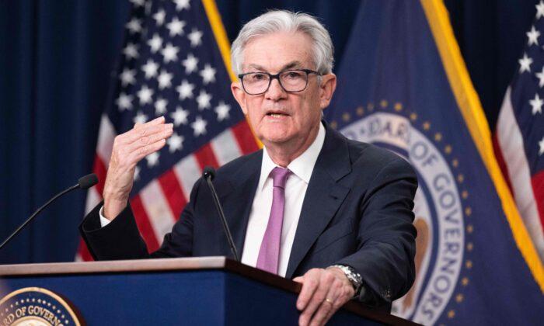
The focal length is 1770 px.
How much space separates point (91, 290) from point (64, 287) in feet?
0.29

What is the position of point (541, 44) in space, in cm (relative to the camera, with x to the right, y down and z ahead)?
(127, -56, 837)

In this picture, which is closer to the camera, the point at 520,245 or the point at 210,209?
the point at 210,209

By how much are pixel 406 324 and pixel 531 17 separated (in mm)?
5176

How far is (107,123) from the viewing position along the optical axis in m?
9.58

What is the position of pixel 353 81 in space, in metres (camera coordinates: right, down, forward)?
(0.40, -0.40, 8.73)

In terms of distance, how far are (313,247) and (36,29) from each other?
6.25 meters

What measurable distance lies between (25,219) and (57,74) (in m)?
0.89

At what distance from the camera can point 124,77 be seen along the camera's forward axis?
9719 mm

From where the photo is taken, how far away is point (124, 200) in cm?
513

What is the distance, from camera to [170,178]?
30.4 feet

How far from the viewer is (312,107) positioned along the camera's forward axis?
17.8 ft

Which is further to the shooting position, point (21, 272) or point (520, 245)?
point (520, 245)

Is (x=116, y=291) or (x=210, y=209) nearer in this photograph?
(x=116, y=291)

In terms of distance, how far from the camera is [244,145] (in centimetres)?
909

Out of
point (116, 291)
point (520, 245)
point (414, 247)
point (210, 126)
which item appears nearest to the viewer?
point (116, 291)

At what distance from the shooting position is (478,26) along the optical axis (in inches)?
366

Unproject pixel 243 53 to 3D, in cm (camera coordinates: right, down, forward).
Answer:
(-9, -33, 538)

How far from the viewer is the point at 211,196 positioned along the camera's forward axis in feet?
17.9

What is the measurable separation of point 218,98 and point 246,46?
12.8 ft

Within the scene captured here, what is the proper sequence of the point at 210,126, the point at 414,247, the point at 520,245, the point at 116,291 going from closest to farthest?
the point at 116,291 → the point at 414,247 → the point at 520,245 → the point at 210,126

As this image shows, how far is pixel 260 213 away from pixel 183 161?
4.07m

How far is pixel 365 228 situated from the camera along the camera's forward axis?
188 inches
